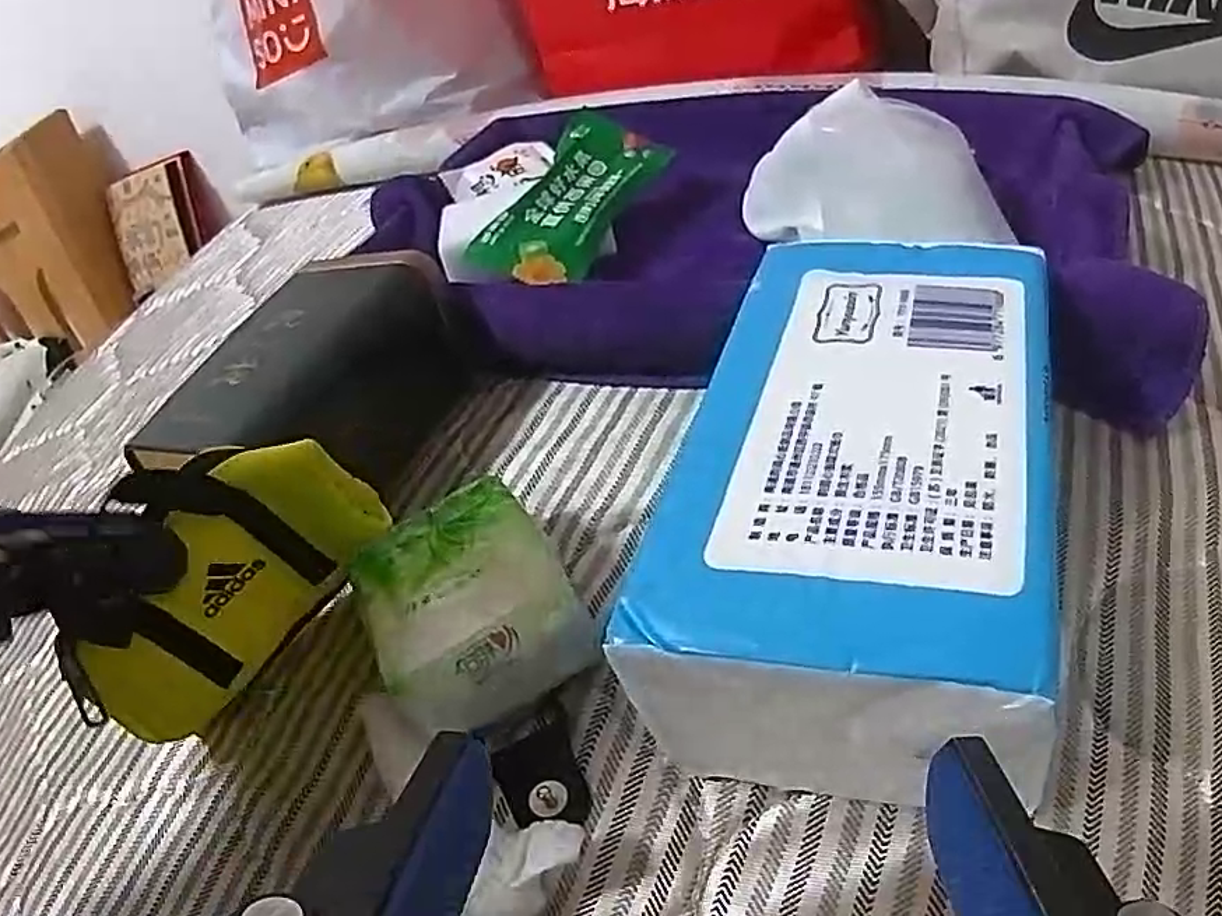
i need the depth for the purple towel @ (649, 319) Roughly 11.9 inches
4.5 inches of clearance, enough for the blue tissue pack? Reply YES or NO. YES
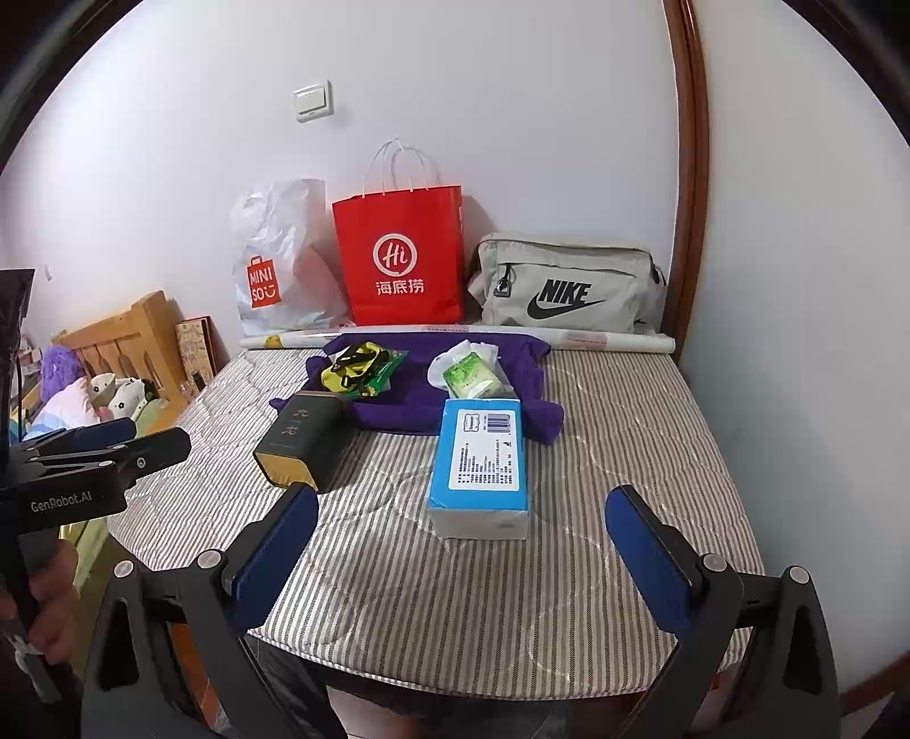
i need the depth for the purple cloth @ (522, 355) Roughly 21.6 inches
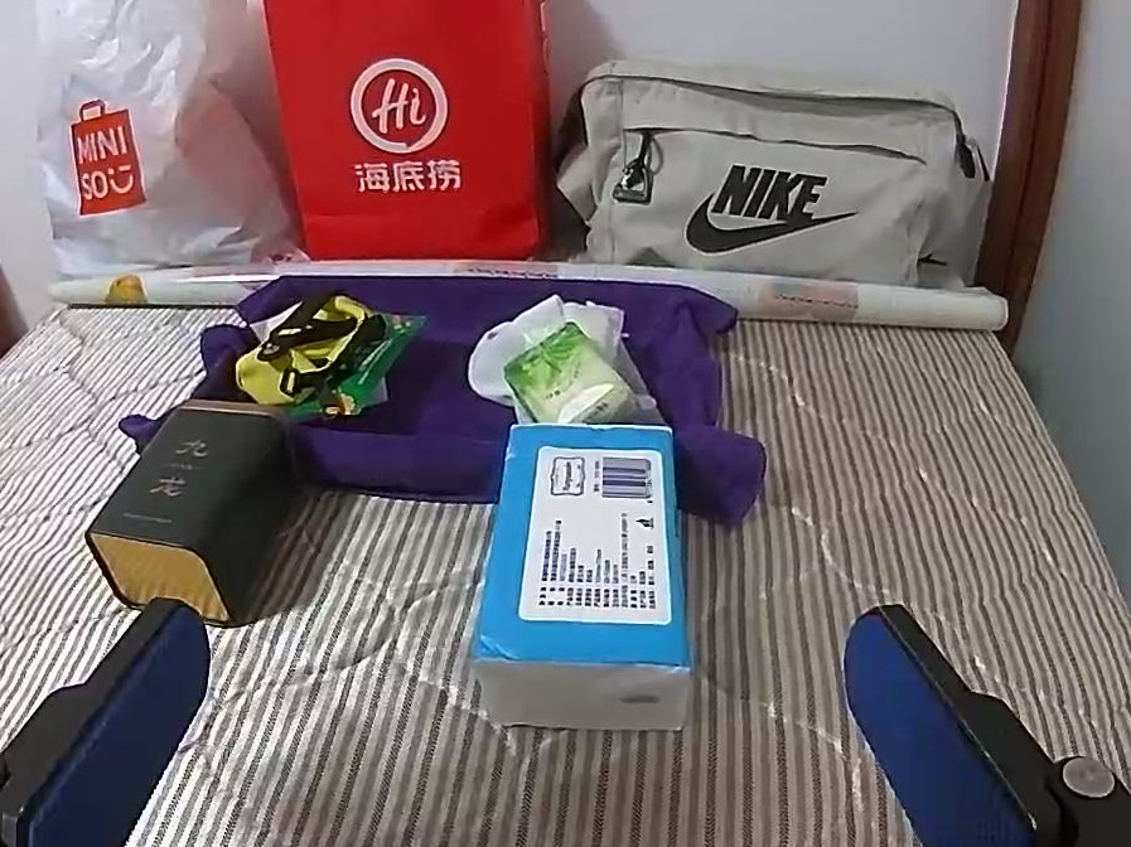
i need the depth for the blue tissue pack Roughly 12.1 inches
